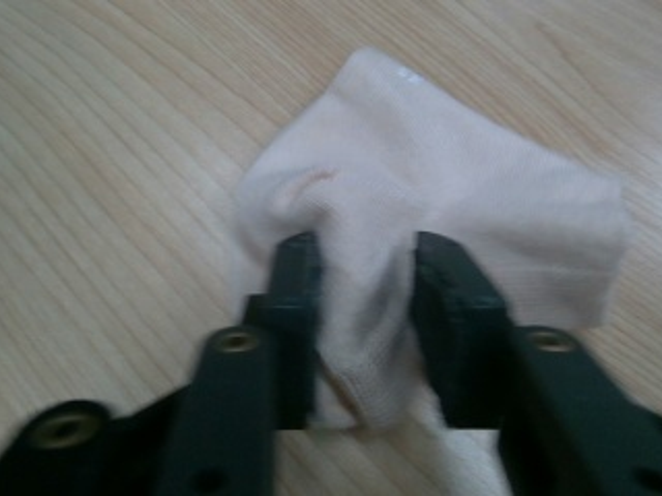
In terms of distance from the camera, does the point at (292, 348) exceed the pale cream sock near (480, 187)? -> nope
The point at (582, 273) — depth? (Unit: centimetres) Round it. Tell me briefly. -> Relative to the camera, the point at (582, 273) sits at a depth of 9 cm.
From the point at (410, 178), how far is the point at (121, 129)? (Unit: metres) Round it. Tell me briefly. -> The Euclidean distance from the point at (410, 178) to the point at (121, 129) measures 0.09 m.
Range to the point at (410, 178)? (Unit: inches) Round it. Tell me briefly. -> The point at (410, 178) lies at roughly 4 in from the camera.
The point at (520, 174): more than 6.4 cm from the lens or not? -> yep
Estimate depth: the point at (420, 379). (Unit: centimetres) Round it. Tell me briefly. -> The camera is separated from the point at (420, 379) by 9 cm.
